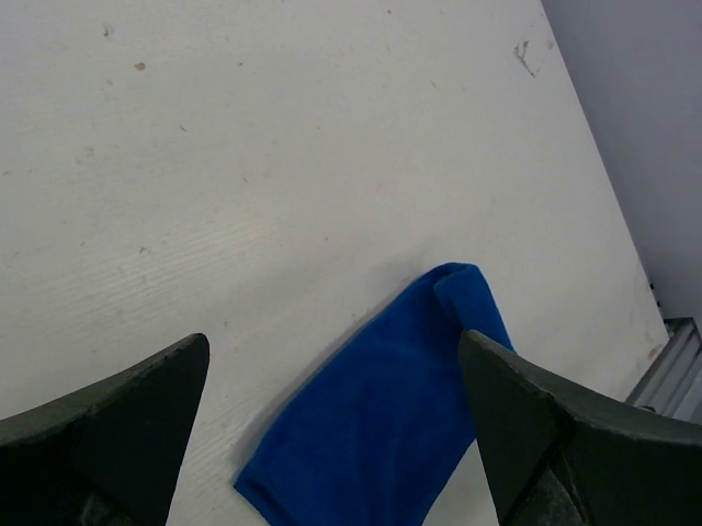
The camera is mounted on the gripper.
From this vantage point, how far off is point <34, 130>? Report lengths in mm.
I'd estimate 246 millimeters.
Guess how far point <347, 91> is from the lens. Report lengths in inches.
Depth: 14.6 inches.
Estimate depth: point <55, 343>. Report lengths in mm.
Close to 236 millimeters.
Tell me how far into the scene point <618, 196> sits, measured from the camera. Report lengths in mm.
That's 643 millimeters.
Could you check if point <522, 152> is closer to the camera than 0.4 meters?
no
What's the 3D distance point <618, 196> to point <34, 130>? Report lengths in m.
approx 0.706 meters
